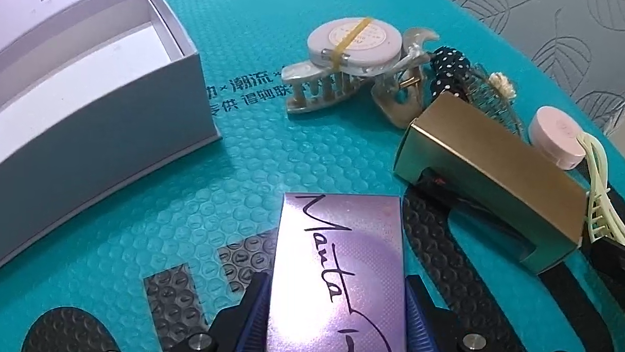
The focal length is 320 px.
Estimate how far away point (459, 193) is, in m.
0.14
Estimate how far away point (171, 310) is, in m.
0.12
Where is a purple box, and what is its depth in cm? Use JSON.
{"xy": [336, 330], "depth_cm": 10.2}
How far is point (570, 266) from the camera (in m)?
0.14
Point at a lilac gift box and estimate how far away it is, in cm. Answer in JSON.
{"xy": [87, 93], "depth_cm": 19.1}
